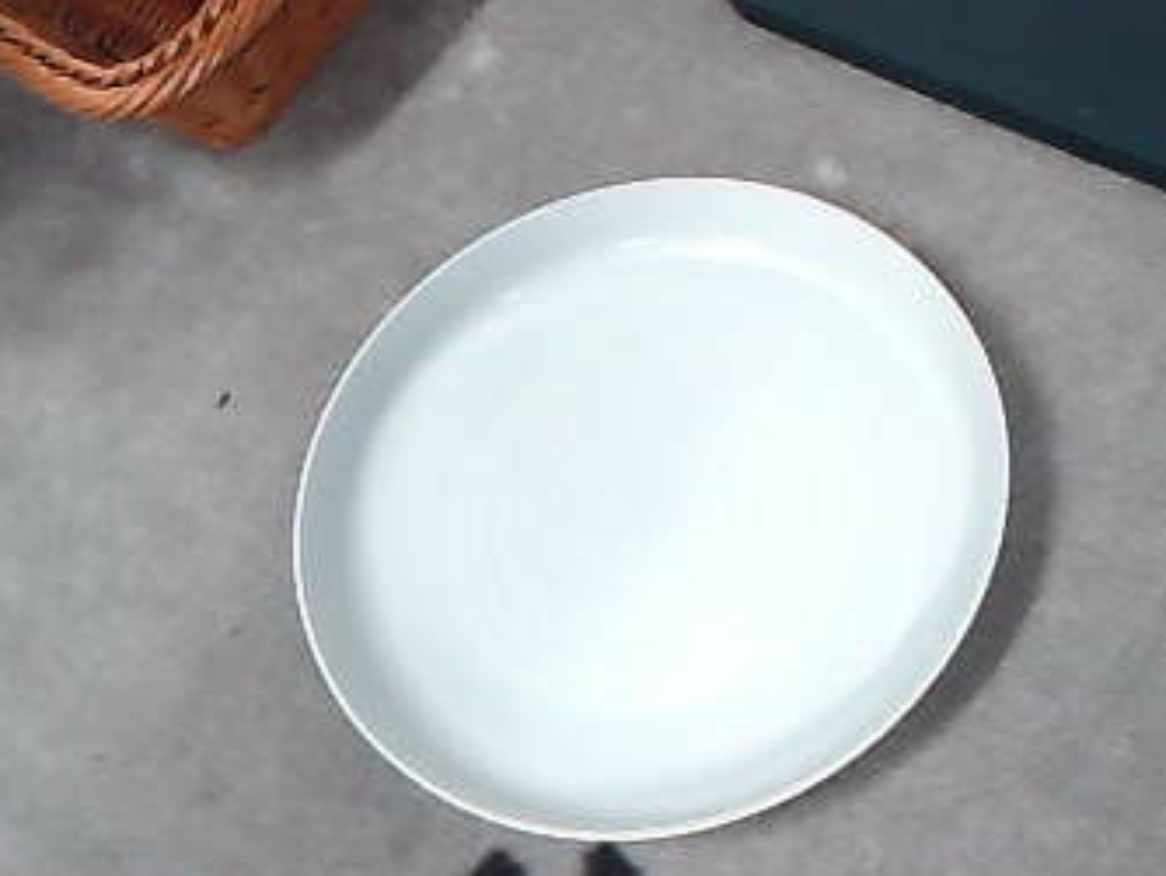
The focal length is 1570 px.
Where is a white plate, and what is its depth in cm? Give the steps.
Pixel: (654, 493)
Edge pixels: (298, 507), (1003, 507)
Size in the image = 1003 - 298 = 705 px
True size: about 18.4 cm
Depth = focal length * true size / size in the image = 1570 * 18.4 / 705 = 41.0 cm
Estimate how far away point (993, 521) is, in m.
0.37
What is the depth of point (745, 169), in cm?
45.1
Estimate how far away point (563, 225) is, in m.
0.44
